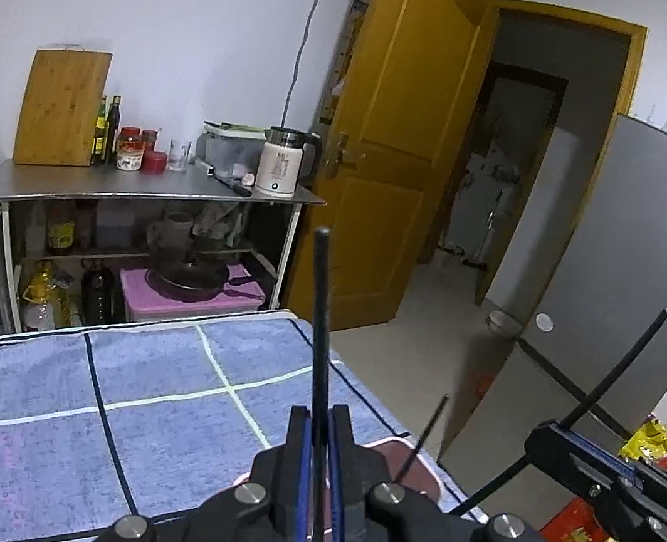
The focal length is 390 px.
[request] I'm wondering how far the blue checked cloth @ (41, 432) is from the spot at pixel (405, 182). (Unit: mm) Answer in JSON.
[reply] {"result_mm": 1736}
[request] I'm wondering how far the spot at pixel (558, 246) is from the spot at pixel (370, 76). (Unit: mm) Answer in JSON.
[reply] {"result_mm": 1994}
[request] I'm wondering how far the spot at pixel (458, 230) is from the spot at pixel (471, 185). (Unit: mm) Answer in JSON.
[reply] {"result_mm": 473}
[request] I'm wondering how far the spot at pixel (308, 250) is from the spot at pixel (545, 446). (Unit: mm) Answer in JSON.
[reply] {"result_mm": 1529}
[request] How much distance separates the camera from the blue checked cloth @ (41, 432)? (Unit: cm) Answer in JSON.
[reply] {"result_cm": 29.7}
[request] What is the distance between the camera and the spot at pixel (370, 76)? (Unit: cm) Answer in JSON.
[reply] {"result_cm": 139.3}
